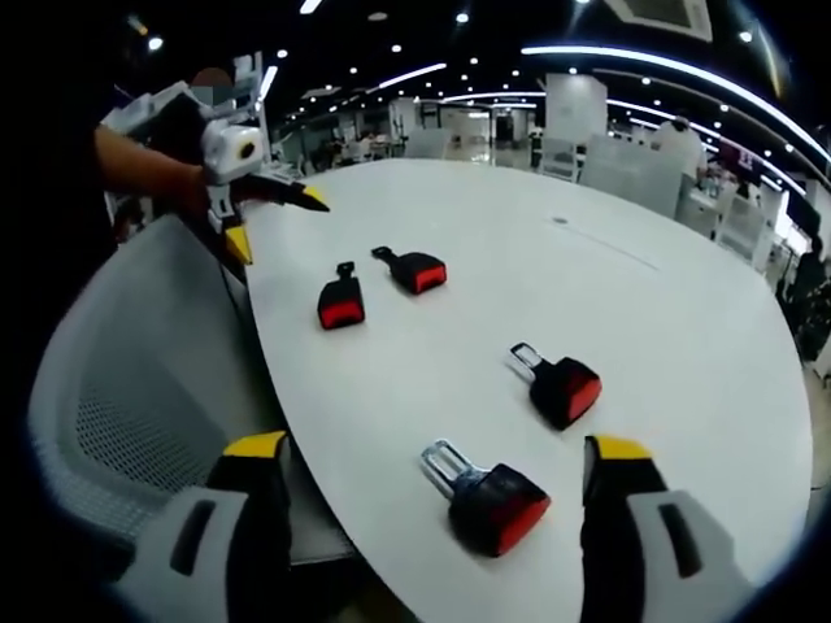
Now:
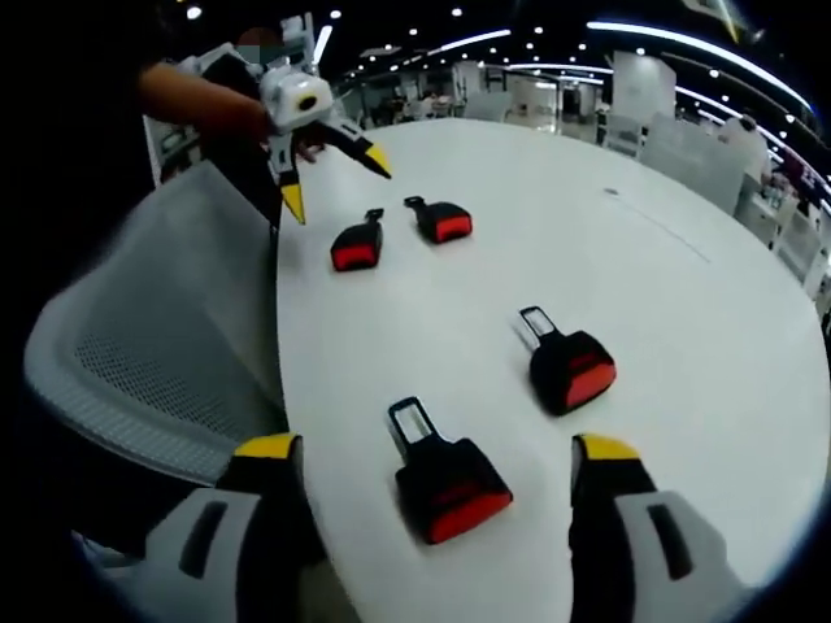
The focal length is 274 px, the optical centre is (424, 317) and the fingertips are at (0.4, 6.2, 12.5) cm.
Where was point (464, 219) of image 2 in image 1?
[439, 269]
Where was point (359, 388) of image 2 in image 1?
[381, 441]
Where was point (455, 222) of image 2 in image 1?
[432, 272]
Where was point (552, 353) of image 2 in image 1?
[548, 380]
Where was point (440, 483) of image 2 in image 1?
[493, 505]
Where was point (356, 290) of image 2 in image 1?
[350, 346]
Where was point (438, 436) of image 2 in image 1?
[473, 469]
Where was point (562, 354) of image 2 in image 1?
[556, 380]
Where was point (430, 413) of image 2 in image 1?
[459, 451]
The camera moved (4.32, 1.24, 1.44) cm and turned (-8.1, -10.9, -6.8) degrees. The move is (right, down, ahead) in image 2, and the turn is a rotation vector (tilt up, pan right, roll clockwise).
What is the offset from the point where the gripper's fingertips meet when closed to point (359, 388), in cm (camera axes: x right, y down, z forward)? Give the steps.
Match in image 1: (381, 441)
Lens distortion: small
Corrected for the turn = (381, 441) rotated by (8.1, 10.9, 6.8) degrees = (423, 393)
Parallax in x = 423 - 359 = 64 px
Pixels from centre = 423 - 424 = -1 px
Depth = (focal length * move right - pixels from centre * move ahead) / parallax = (274 * 4.32 - (-1) * 1.44) / 64 = (1183.68 - (-1.44)) / 64 = 1185.12 / 64 = 18.5 cm
Right of the camera ≈ -4.6 cm
Down from the camera ≈ 5.0 cm
From the fingertips = (right, down, depth) - fingertips = (-4.6, 5.0, 18.5) - (0.4, 6.2, 12.5) = (-5.0, -1.2, 6.0) cm
Between the fingers? no
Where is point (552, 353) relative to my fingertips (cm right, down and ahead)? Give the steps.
Match in image 1: (548, 380)
Lens distortion: small
Corrected for the turn = (548, 380) rotated by (8.1, 10.9, 6.8) degrees = (606, 363)
Parallax in x = 606 - 552 = 54 px
Pixels from centre = 606 - 424 = 182 px
Depth = (focal length * move right - pixels from centre * move ahead) / parallax = (274 * 4.32 - 182 * 1.44) / 54 = (1183.68 - 262.08) / 54 = 921.6 / 54 = 17.1 cm
Right of the camera ≈ 8.8 cm
Down from the camera ≈ 2.4 cm
From the fingertips = (right, down, depth) - fingertips = (8.8, 2.4, 17.1) - (0.4, 6.2, 12.5) = (8.4, -3.8, 4.6) cm
Between the fingers? no
